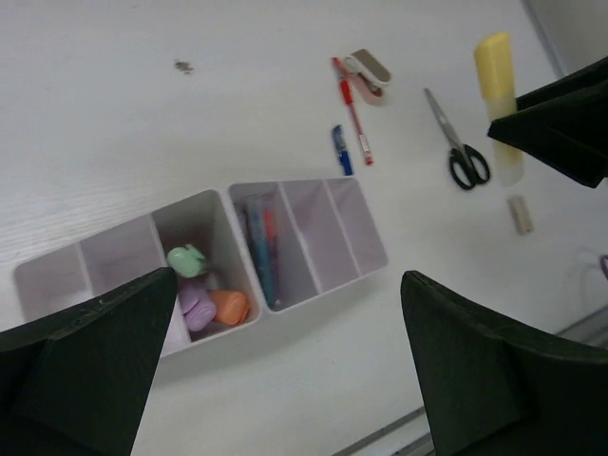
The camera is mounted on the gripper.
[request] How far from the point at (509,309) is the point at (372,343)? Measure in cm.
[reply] Just about 20.3cm.
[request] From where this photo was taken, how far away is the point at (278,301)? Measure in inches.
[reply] It's roughly 12.8in from the lens.
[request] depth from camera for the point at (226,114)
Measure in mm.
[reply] I'd say 412mm.
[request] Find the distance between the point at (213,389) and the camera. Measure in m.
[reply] It's roughly 0.339m from the lens.
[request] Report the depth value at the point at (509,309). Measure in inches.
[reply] It's roughly 18.5in from the lens.
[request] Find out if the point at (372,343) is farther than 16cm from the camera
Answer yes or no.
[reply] Yes.
